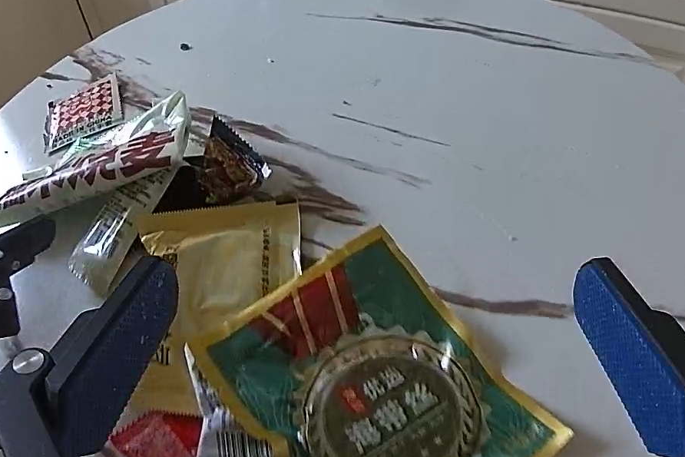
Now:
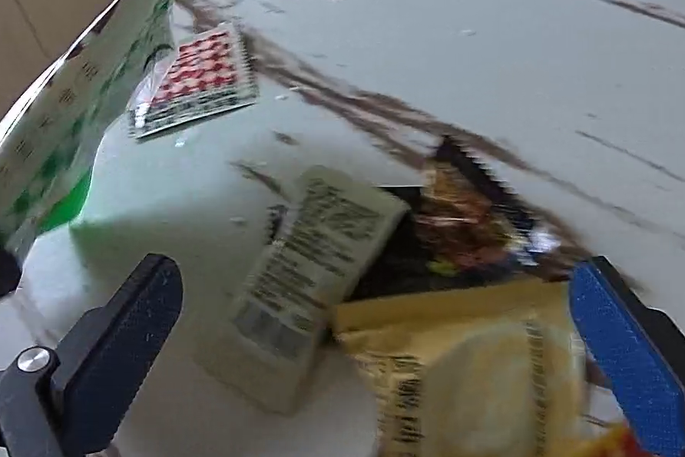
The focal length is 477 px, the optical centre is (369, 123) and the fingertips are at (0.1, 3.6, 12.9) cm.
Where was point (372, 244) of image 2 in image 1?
[161, 185]
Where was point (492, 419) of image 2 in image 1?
[227, 284]
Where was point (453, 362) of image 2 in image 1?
[204, 248]
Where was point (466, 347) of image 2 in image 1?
[214, 240]
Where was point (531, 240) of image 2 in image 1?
[264, 176]
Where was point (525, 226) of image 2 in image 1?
[260, 167]
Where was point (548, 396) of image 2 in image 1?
[272, 277]
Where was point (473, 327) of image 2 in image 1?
[222, 232]
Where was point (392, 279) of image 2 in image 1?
[172, 205]
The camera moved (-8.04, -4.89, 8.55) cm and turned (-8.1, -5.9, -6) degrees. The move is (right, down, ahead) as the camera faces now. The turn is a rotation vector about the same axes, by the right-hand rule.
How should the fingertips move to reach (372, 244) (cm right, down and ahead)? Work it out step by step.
Same point in image 1: (161, 185)
Lens distortion: too large to triangulate
Estimated depth ≈ 14.6 cm
Right of the camera = (x - centre x) · depth / focal length = (372 - 369) · 14.6 / 477 = 0.1 cm
Down from the camera = (y - centre y) · depth / focal length = (244 - 123) · 14.6 / 477 = 3.7 cm
Offset = (right, down, depth) - fingertips = (0.1, 3.7, 14.6) - (0.1, 3.6, 12.9) = (0.0, 0.1, 1.7) cm
If I closed now, would that point be between the fingertips? no
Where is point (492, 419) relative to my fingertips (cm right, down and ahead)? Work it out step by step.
Same point in image 1: (227, 284)
Lens distortion: too large to triangulate
Estimated depth ≈ 11.4 cm
Right of the camera ≈ 3.5 cm
Down from the camera ≈ 8.5 cm
Offset = (right, down, depth) - fingertips = (3.5, 8.5, 11.4) - (0.1, 3.6, 12.9) = (3.4, 4.9, -1.5) cm
If I closed now, would that point be between the fingertips? no
